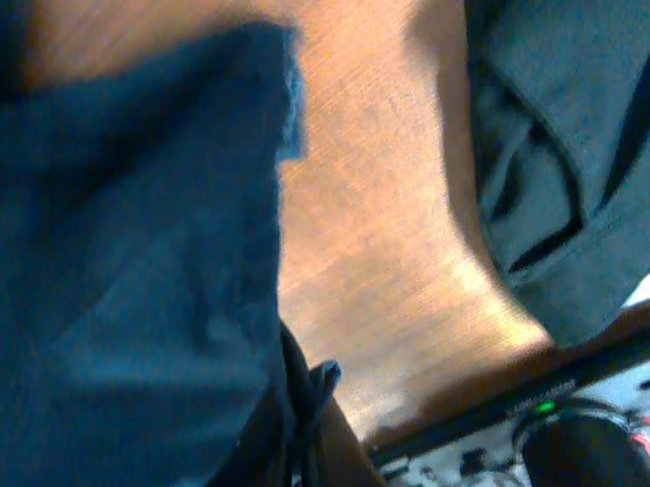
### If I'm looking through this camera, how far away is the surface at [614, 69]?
Approximately 7.2 inches.

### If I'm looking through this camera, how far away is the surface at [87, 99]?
Approximately 9.6 inches.

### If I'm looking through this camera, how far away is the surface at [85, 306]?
Approximately 9.6 inches.

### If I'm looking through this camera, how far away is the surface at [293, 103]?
Approximately 9.1 inches.

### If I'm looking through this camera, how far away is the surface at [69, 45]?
Approximately 9.4 inches.

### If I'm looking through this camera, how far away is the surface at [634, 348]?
Approximately 10.5 inches.

